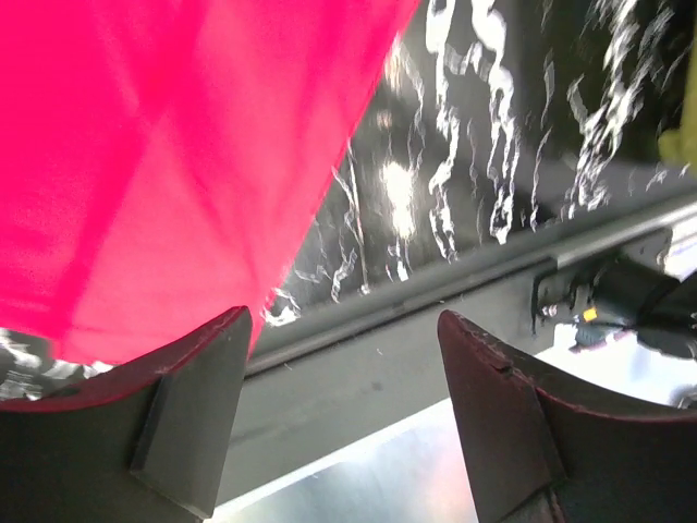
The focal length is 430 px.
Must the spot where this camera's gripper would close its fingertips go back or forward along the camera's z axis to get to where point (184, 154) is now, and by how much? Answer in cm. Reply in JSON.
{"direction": "forward", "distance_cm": 10.1}

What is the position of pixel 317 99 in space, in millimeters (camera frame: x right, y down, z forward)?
(-21, -106, 270)

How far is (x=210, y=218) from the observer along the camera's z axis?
273 millimetres

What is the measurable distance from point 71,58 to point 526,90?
0.31 m

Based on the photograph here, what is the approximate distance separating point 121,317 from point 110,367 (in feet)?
0.13

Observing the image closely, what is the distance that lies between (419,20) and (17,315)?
313mm

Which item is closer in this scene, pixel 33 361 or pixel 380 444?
pixel 33 361

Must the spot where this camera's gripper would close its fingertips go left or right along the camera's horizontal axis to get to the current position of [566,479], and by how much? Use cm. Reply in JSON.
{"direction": "right", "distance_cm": 3.6}

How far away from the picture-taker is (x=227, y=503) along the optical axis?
373 mm

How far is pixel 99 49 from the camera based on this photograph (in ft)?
0.70

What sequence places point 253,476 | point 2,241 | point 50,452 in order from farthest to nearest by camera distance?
point 253,476 → point 2,241 → point 50,452

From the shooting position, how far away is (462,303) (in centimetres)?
39.9

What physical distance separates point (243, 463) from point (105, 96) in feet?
0.98

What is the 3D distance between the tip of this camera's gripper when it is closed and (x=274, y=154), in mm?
162

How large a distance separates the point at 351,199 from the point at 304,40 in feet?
0.36

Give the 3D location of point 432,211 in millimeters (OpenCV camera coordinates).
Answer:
(67, -44, 346)

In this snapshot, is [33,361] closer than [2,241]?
No

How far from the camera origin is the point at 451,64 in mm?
302

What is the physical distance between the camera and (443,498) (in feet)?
1.68

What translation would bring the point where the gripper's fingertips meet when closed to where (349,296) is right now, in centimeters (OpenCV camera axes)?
(0.1, 0.6, 19.6)

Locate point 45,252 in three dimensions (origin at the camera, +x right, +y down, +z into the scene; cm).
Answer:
(-17.4, -0.8, 24.0)

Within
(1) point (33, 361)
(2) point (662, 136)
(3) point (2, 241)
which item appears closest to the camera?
(3) point (2, 241)

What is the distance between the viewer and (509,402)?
0.09m

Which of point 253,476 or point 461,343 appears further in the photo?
point 253,476

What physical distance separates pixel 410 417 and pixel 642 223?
327 millimetres

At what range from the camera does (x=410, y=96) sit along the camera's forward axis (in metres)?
0.30

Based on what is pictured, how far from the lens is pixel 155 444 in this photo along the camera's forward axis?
0.08 metres
